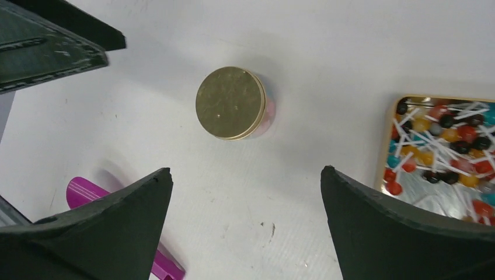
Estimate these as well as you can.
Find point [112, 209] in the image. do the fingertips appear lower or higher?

The fingertips are higher in the image.

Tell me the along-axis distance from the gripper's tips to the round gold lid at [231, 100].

About 13.3 centimeters along the axis.

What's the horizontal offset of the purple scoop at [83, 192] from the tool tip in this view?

24.8 centimeters left, more or less.

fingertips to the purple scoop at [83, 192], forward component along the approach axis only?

I'd say 10.0 centimeters.

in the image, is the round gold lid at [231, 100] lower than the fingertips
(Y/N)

N.

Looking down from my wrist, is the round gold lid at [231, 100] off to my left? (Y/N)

Y

